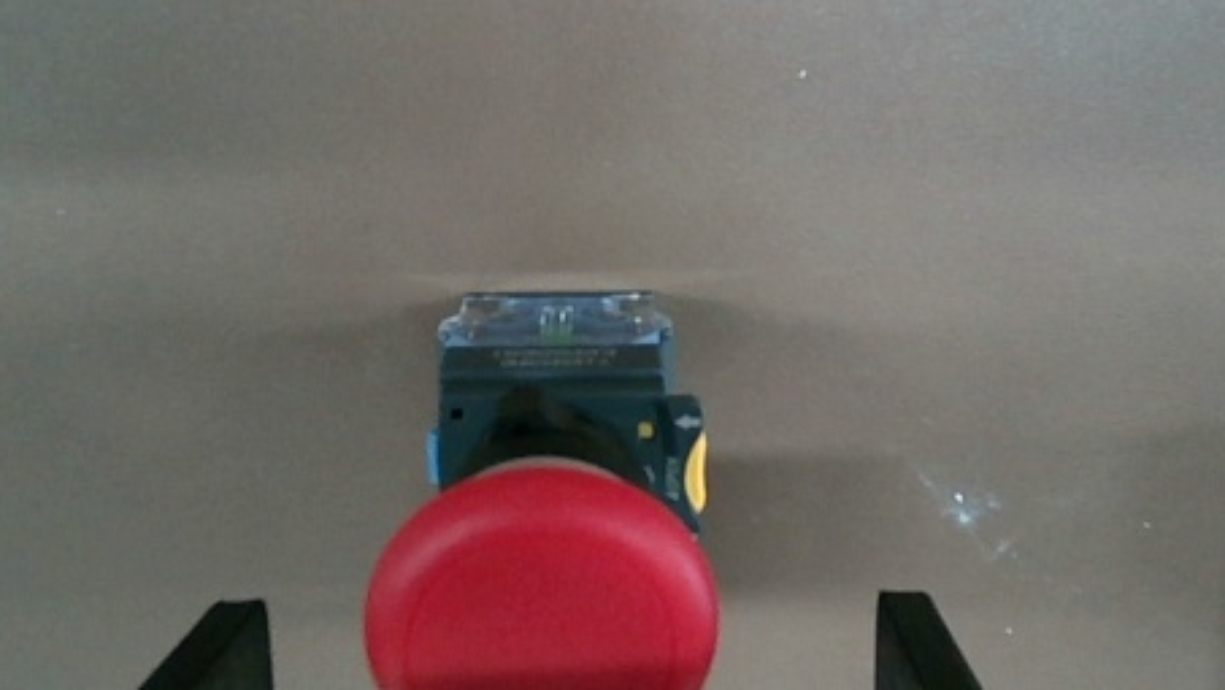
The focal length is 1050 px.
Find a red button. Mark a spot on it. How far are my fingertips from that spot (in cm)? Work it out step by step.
Where the fingertips would meet: pixel (578, 622), depth ≈ 16.4 cm
Red button: pixel (542, 607), depth ≈ 11.2 cm
Ahead = object depth - fingertip depth = 11.2 - 16.4 = -5.2 cm
Right of the fingertips ≈ -0.1 cm
Down from the fingertips ≈ -2.1 cm
Distance = sqrt(ahead^2 + right^2 + down^2) = sqrt((-5.2)^2 + (-0.1)^2 + (-2.1)^2) = 5.6 cm
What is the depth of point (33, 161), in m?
0.171
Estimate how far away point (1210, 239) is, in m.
0.185
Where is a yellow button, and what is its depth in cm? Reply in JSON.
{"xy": [699, 455], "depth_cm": 15.1}
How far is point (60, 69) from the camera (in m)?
0.167
